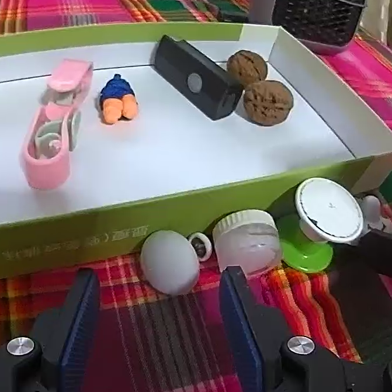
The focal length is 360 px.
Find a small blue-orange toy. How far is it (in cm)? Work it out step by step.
Pixel: (117, 97)
Opposite edges: (97, 106), (134, 93)
Size in pixels = sqrt((134 - 97)^2 + (106 - 93)^2) = 39 px
Physical size: about 2.2 cm
Distance from the camera = focal length * physical size / size in pixels = 360 * 2.2 / 39 = 20.3 cm
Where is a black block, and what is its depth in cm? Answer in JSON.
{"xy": [196, 76], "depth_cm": 21.4}
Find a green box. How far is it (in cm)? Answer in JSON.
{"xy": [65, 247], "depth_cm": 12.8}
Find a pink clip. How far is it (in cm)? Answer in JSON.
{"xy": [51, 133], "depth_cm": 16.9}
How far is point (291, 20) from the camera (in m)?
0.282
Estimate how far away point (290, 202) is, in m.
0.157
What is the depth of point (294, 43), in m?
0.247
